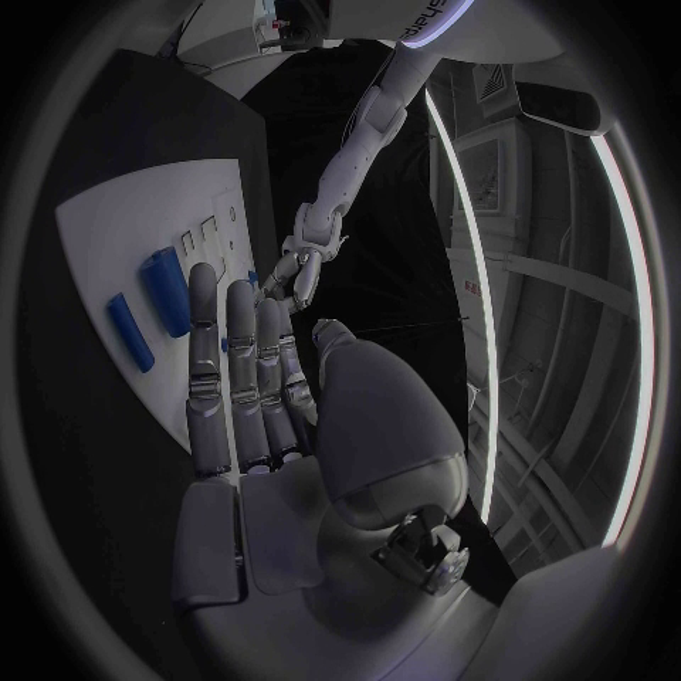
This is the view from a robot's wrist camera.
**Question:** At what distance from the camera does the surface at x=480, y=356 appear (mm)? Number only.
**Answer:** 2193

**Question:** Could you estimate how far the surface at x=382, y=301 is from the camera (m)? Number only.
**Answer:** 0.833

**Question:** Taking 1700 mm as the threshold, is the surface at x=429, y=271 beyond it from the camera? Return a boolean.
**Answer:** False

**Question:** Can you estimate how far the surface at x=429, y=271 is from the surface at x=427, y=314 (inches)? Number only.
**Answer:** 7.2

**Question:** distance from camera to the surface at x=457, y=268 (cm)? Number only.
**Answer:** 255.2

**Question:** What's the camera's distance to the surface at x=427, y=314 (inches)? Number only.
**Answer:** 32.5

